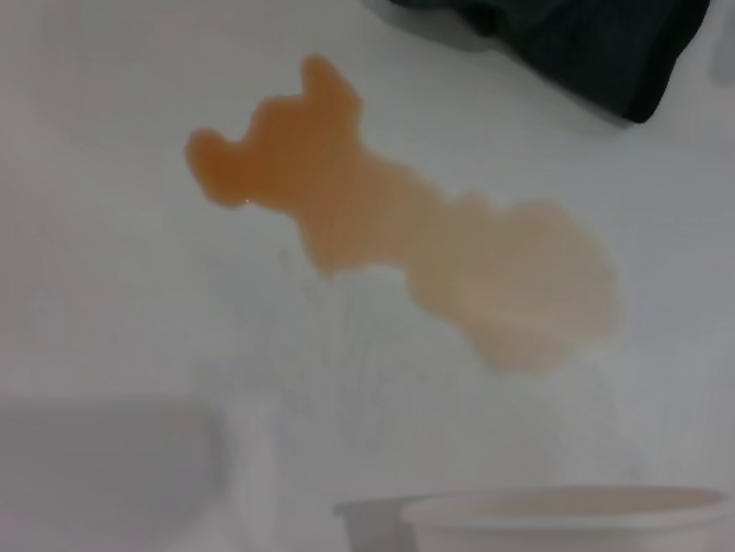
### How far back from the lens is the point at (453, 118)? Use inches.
10.5 inches

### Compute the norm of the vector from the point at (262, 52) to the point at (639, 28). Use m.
0.123 meters

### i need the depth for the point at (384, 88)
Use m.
0.264 meters

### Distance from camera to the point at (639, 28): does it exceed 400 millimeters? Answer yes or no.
no

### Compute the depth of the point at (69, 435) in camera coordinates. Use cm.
21.4 centimeters

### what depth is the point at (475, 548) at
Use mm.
226 millimeters

